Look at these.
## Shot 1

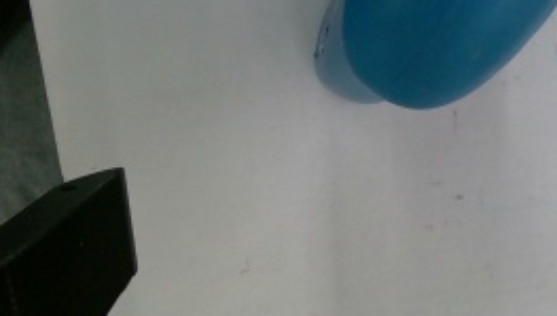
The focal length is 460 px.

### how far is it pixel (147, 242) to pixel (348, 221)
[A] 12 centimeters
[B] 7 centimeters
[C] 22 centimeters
A

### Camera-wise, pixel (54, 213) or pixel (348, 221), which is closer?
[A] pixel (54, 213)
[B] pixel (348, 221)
A

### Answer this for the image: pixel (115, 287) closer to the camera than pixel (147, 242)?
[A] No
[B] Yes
B

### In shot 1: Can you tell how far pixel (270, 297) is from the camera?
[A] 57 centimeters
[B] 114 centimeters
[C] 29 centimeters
C

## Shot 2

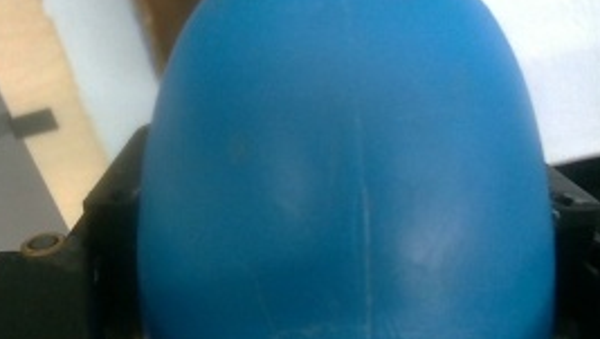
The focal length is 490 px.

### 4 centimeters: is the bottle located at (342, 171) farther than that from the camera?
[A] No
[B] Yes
B

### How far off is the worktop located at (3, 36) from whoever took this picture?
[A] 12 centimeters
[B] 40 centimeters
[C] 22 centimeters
B

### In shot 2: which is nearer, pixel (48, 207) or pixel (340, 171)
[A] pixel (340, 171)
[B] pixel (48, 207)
A

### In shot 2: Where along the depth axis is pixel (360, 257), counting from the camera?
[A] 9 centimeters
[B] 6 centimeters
B

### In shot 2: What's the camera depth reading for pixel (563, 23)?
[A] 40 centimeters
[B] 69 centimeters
A

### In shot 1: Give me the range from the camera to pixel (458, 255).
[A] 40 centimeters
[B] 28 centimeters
B

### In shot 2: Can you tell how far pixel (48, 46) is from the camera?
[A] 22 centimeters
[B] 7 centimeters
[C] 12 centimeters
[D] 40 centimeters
D

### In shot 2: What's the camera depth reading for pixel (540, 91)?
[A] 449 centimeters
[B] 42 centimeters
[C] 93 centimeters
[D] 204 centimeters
B

